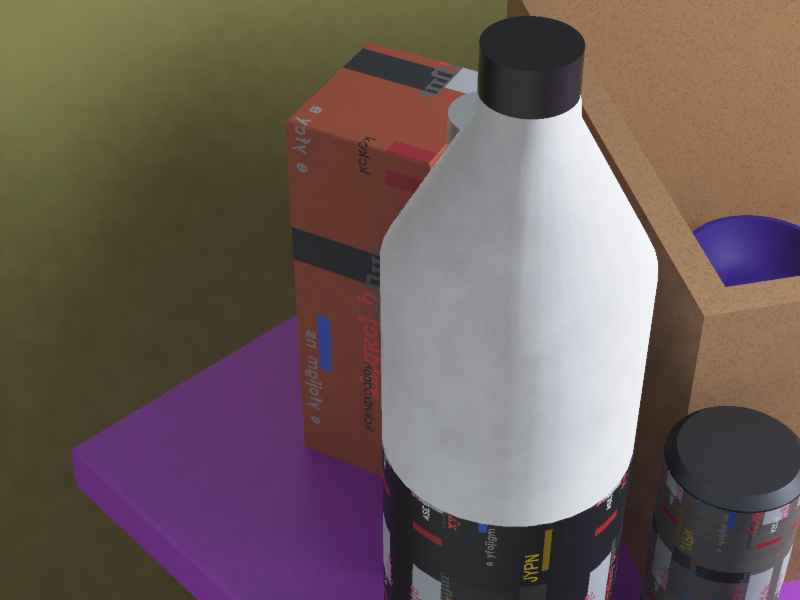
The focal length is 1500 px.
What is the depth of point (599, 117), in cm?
64.9
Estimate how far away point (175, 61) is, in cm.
90.2
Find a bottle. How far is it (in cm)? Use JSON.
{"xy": [513, 343], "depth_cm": 44.2}
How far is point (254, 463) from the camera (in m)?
0.73
